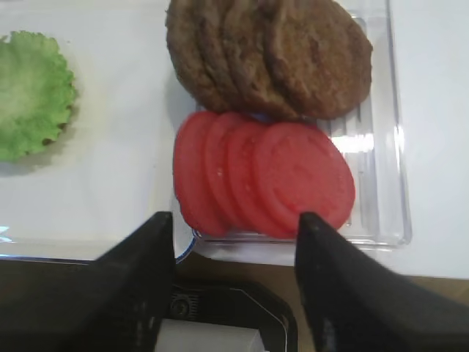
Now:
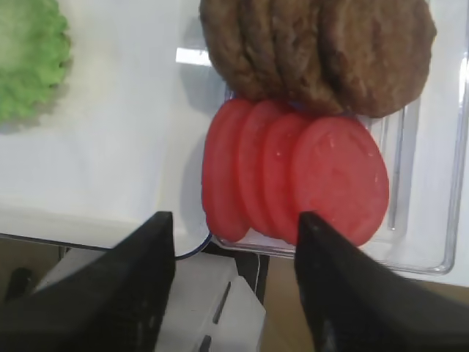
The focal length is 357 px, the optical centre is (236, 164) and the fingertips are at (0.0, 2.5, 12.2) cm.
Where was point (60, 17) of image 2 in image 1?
[67, 71]
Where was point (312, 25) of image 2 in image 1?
[257, 44]
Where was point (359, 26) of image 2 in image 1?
[297, 42]
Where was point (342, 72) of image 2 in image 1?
[285, 77]
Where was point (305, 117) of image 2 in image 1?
[266, 124]
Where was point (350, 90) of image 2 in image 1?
[295, 93]
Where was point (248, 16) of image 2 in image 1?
[204, 40]
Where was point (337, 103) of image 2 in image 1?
[290, 108]
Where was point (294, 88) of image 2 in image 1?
[248, 94]
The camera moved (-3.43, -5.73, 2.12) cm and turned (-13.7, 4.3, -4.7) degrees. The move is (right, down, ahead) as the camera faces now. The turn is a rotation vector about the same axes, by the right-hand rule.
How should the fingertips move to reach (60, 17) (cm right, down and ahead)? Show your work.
Same point in image 1: (67, 71)
Lens distortion: small
With the camera's turn undone = (67, 71) rotated by (13.7, -4.3, 4.7) degrees = (26, -52)
Disparity in y = -52 - 17 = -69 px
Pixels from centre = -52 - 164 = -216 px
Depth = (focal length × move down - pixels from centre × move ahead) / disparity = (357 × (-5.73) - (-216) × 2.12) / (-69) = (-2045.61 - (-457.92)) / (-69) = -1587.69 / (-69) = 23.0 cm
Right of the camera ≈ -11.2 cm
Down from the camera ≈ -9.4 cm
From the fingertips = (right, down, depth) - fingertips = (-11.2, -9.4, 23.0) - (0.0, 2.5, 12.2) = (-11.2, -11.9, 10.8) cm
Between the fingers? no
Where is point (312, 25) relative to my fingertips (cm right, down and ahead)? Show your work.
Same point in image 1: (257, 44)
Lens distortion: small
With the camera's turn undone = (257, 44) rotated by (13.7, -4.3, 4.7) degrees = (246, -60)
Disparity in y = -60 - 25 = -85 px
Pixels from centre = -60 - 164 = -224 px
Depth = (focal length × move down - pixels from centre × move ahead) / disparity = (357 × (-5.73) - (-224) × 2.12) / (-85) = (-2045.61 - (-474.88)) / (-85) = -1570.73 / (-85) = 18.5 cm
Right of the camera = (x - centre x) × depth / focal length = (312 - 236) × 18.5 / 357 = 3.9 cm
Down from the camera = (y - centre y) × depth / focal length = (25 - 164) × 18.5 / 357 = -7.2 cm
From the fingertips = (right, down, depth) - fingertips = (3.9, -7.2, 18.5) - (0.0, 2.5, 12.2) = (3.9, -9.7, 6.3) cm
Between the fingers? no
